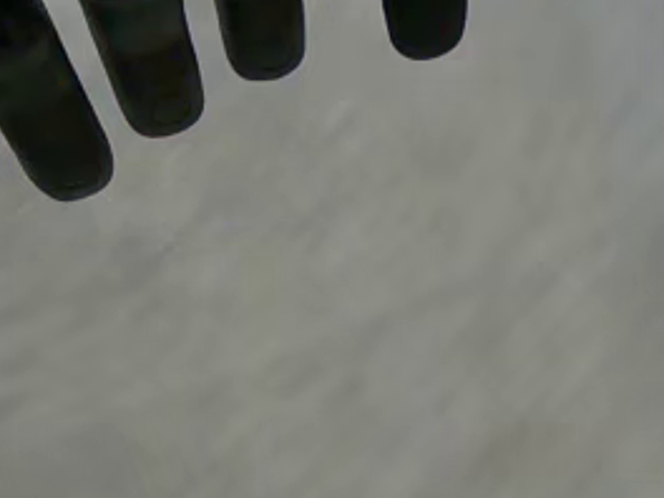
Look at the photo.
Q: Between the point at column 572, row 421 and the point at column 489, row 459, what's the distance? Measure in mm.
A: 96 millimeters
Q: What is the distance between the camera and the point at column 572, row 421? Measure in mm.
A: 787 millimeters
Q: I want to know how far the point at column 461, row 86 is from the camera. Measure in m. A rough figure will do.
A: 0.85 meters
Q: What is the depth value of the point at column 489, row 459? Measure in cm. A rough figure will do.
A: 73 centimeters
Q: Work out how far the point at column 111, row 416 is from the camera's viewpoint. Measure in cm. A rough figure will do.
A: 61 centimeters
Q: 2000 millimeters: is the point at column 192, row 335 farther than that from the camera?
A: nope
